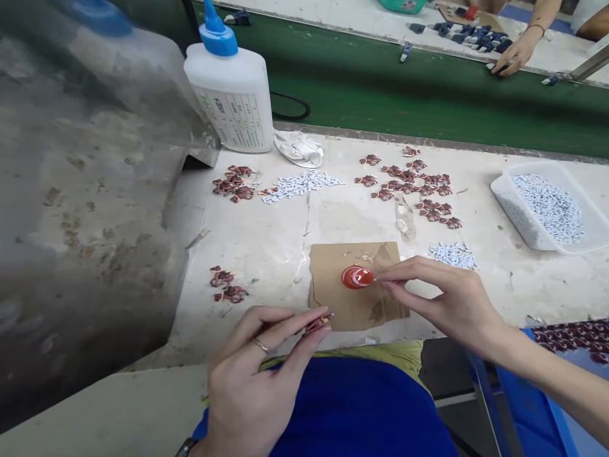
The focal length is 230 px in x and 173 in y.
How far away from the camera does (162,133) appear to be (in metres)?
0.209

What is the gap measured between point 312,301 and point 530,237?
15.10 inches

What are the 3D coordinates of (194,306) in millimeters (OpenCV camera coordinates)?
(-120, 115, 288)

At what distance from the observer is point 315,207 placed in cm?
33.4

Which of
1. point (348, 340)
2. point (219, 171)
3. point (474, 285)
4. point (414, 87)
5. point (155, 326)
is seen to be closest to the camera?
point (474, 285)

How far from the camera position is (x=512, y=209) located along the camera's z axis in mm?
336

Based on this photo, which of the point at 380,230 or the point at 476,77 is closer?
the point at 380,230

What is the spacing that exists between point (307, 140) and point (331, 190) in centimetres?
10.1

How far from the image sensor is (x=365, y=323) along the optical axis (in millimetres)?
281

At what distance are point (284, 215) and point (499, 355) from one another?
30.0 centimetres

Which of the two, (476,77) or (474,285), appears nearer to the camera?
(474,285)

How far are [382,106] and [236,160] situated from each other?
33.4 centimetres

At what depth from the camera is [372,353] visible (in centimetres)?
40.8

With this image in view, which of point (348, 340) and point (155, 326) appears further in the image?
point (348, 340)

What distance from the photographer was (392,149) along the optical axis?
37.7cm

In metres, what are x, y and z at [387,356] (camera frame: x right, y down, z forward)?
(0.154, 0.305, 0.406)

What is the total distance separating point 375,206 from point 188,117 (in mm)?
270

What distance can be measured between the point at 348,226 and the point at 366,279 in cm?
10.3

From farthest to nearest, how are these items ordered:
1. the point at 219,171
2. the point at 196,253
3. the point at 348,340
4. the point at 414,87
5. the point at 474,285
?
the point at 414,87 > the point at 219,171 > the point at 196,253 > the point at 348,340 > the point at 474,285

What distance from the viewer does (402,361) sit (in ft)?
1.332

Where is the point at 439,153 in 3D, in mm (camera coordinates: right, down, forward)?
(256, -187, 381)

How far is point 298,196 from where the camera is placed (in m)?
0.337

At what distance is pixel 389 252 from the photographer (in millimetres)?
314
